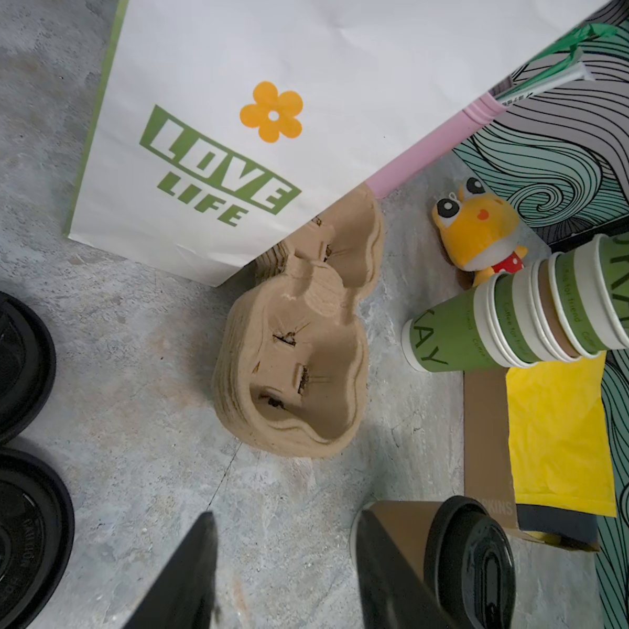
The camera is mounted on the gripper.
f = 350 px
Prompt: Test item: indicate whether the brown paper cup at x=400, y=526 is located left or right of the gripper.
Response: right

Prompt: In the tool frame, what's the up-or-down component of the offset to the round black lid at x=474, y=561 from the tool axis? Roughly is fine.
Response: down: 148 mm

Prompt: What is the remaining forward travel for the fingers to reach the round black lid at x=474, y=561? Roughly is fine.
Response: roughly 79 mm

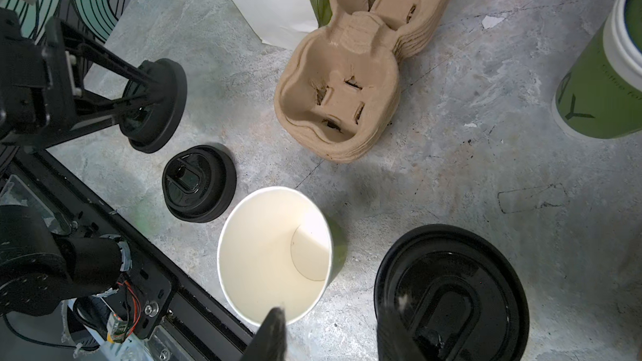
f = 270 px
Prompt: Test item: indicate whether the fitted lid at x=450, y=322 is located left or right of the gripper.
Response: right

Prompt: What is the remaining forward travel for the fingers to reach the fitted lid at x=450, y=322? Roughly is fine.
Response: roughly 39 mm

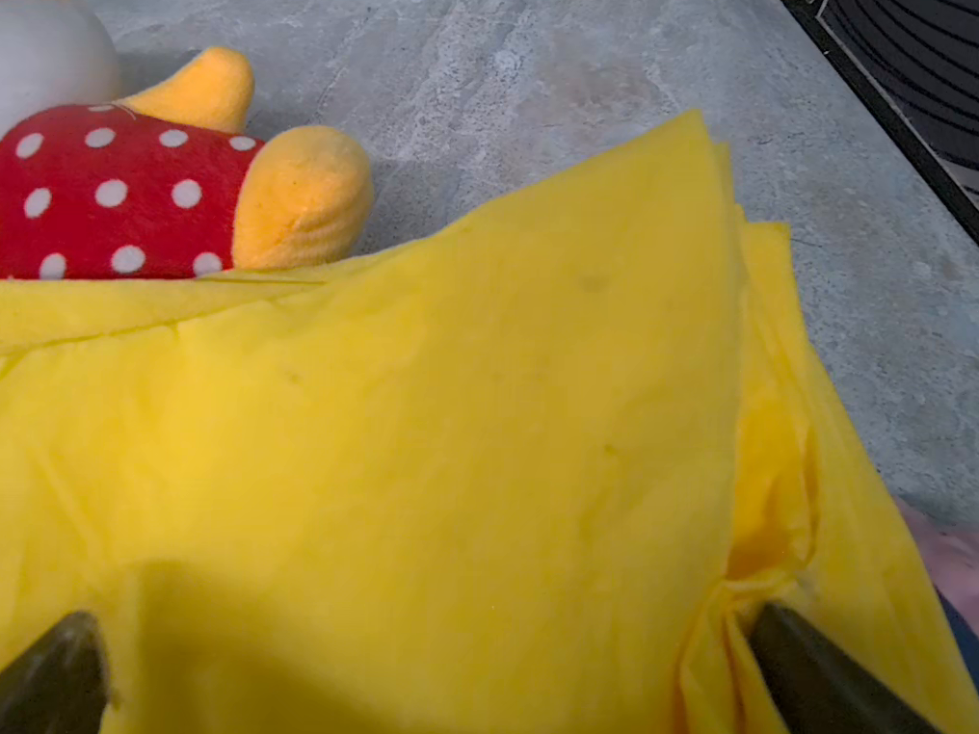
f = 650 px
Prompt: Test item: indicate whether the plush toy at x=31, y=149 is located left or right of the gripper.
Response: left

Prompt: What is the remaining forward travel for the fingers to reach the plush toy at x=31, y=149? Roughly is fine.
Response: roughly 119 mm

